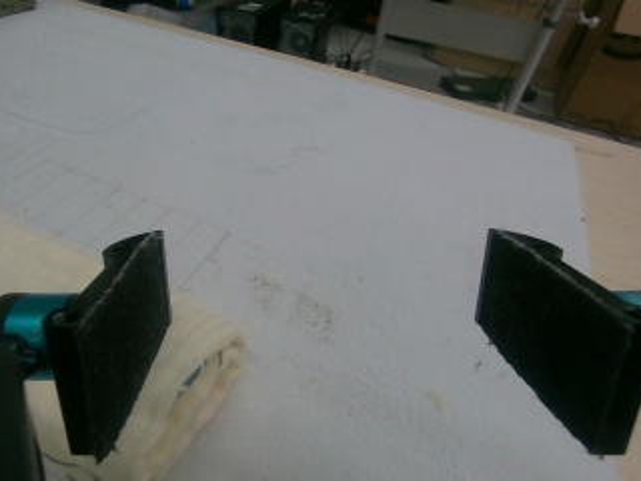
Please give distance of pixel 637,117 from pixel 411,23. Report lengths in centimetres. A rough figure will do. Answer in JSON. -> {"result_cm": 109}
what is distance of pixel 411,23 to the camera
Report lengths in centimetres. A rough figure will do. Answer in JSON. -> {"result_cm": 180}
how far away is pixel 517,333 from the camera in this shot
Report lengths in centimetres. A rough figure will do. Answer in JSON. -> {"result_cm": 9}
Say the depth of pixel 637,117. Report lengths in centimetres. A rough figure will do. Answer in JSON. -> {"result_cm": 203}
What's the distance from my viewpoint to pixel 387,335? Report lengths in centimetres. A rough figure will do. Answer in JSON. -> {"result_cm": 21}
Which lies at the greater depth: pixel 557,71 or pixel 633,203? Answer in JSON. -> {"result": "pixel 557,71"}
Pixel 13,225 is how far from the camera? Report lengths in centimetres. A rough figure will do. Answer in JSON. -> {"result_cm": 19}
